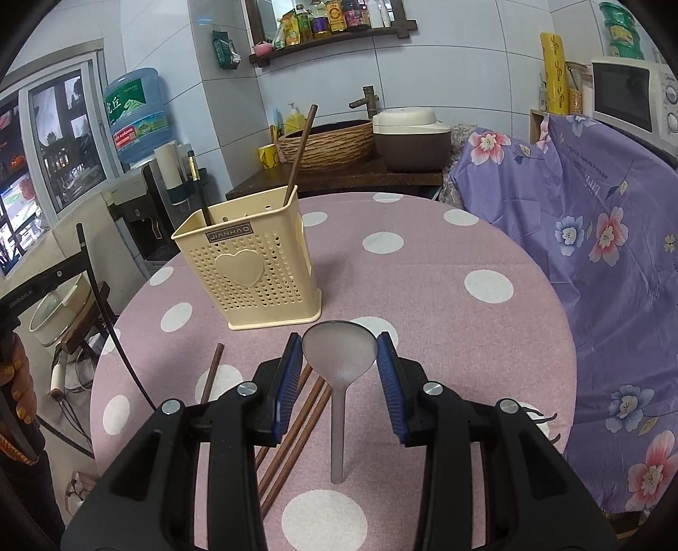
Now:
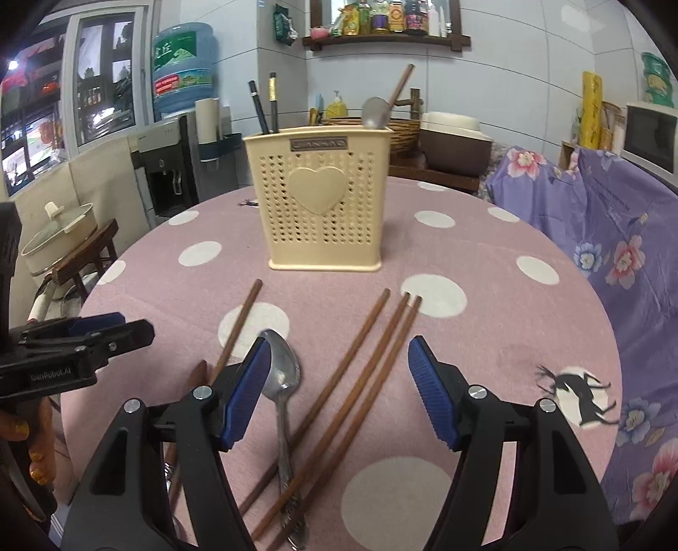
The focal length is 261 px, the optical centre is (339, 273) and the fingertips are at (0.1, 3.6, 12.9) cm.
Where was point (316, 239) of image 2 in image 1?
[256, 304]
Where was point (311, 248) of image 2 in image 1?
[255, 311]
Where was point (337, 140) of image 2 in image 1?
[243, 227]
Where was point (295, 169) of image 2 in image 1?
[218, 256]
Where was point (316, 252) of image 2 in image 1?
[260, 314]
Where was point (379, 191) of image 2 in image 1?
[292, 263]
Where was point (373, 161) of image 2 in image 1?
[278, 238]
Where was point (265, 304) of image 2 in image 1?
[226, 366]
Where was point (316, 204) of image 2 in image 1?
[245, 280]
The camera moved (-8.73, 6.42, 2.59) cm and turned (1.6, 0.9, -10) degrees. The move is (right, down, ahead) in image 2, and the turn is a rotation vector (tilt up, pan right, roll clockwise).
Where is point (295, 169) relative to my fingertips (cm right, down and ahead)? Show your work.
In image 1: (218, 256)
Lens distortion: too large to triangulate
Depth: about 23.0 cm
Right of the camera: about -4.2 cm
Down from the camera: about -9.8 cm
Offset = (right, down, depth) - fingertips = (-4.2, -9.8, 23.0) - (0.1, 3.6, 12.9) = (-4.3, -13.4, 10.1) cm
Between the fingers? no
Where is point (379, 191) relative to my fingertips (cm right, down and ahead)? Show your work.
In image 1: (292, 263)
Lens distortion: small
With the camera's turn undone = (292, 263) rotated by (-1.6, -0.9, 10) degrees = (290, 262)
Shift in x = 290 - 379 = -89 px
Pixels from centre = 290 - 339 = -49 px
Depth = (focal length * move right - pixels from centre * move ahead) / shift = (261 * (-8.73) - (-49) * 2.59) / (-89) = (-2278.53 - (-126.91)) / (-89) = -2151.62 / (-89) = 24.2 cm
Right of the camera: about 3.8 cm
Down from the camera: about -7.9 cm
Offset = (right, down, depth) - fingertips = (3.8, -7.9, 24.2) - (0.1, 3.6, 12.9) = (3.7, -11.5, 11.3) cm
Between the fingers? no
